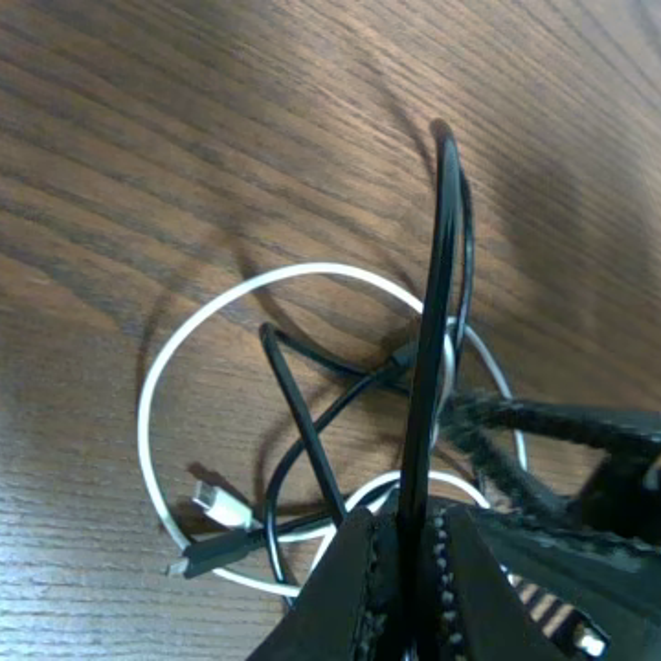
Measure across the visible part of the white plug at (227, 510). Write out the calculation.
Real span ≈ 2.4 cm
Opposite edges: (195, 489), (250, 526)
Span in the image = √((250 - 195)² + (526 - 489)²) = 66 px
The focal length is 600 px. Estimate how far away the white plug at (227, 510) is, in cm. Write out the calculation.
Depth = focal length · real span / span in the image = 600 · 2.4 / 66 = 21.8 cm
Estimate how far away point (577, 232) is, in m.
0.304
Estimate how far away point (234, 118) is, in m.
0.209
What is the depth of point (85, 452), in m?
0.185
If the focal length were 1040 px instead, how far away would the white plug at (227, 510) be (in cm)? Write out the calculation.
Depth = focal length · real span / span in the image = 1040 · 2.4 / 66 = 37.8 cm
